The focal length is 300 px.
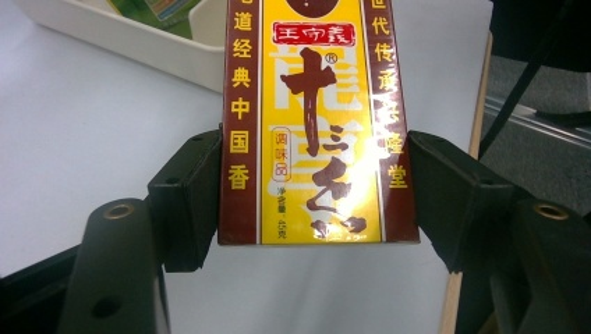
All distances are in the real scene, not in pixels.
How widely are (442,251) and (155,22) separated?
0.220 m

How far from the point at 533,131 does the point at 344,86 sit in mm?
1304

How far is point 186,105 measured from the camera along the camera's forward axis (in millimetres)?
223

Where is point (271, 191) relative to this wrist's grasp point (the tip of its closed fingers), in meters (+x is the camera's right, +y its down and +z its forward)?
(-0.011, 0.011, -0.026)

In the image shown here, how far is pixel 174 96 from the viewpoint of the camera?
0.743ft

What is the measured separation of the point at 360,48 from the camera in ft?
0.320

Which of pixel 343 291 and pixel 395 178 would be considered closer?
pixel 395 178

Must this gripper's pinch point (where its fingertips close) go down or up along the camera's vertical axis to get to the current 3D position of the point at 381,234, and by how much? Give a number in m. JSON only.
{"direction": "down", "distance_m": 0.023}

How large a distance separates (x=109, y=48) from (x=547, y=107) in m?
1.432

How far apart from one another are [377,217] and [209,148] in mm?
49

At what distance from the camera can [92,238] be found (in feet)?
0.184

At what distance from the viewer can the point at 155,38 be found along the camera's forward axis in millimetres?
190

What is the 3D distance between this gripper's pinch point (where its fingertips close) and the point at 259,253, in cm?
8.8

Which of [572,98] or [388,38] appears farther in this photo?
[572,98]

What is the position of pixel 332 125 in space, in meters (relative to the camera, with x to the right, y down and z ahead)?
(0.011, -0.012, 0.089)

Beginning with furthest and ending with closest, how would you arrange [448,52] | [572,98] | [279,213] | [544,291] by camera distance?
1. [572,98]
2. [448,52]
3. [279,213]
4. [544,291]

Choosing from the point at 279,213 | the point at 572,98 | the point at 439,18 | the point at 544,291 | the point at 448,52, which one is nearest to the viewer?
the point at 544,291

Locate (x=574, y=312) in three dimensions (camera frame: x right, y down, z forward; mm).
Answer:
(38, 20, 41)

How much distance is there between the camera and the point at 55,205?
181mm

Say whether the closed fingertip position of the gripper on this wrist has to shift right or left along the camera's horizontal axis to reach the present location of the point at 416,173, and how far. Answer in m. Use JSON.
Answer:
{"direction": "right", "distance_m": 0.029}

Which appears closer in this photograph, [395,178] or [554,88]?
[395,178]

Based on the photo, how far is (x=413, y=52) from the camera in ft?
0.863

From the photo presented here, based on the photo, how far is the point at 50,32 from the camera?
25.5 centimetres

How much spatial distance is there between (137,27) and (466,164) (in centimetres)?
20.2

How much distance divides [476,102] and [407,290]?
0.527 feet

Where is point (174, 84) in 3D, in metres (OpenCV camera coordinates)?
(-0.093, -0.064, 0.232)

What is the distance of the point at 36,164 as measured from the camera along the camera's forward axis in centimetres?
19.4
